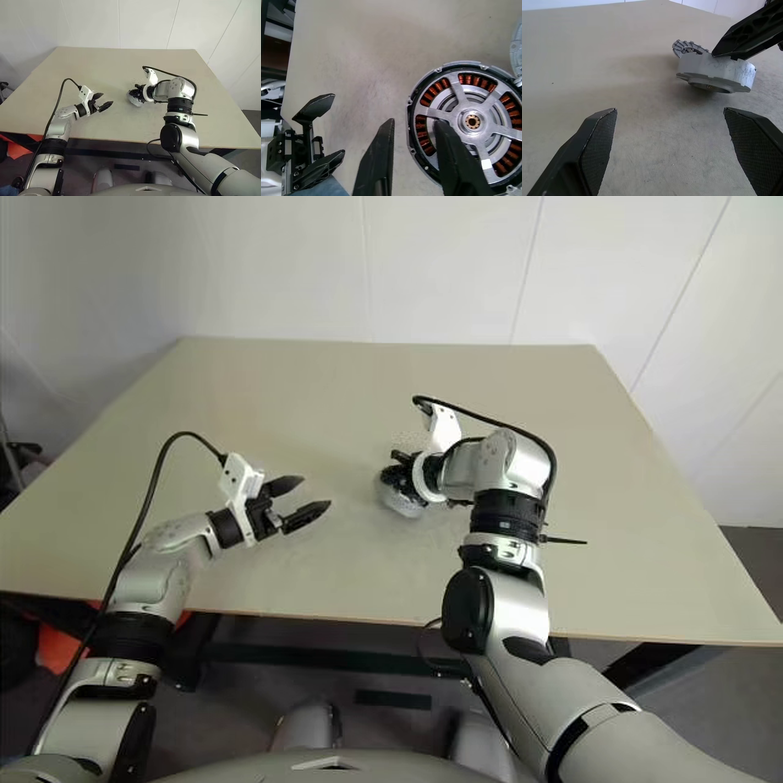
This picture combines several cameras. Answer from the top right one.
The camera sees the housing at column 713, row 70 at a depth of 16.9 cm.
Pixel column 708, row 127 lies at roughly 19.1 cm from the camera.
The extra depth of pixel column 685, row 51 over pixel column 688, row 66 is 8.1 cm.
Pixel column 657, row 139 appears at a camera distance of 17.2 cm.
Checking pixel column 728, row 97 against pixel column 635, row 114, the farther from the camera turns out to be pixel column 728, row 97.
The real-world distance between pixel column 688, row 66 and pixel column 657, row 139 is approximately 8.9 cm.
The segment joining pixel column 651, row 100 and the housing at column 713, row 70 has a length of 8.6 cm.
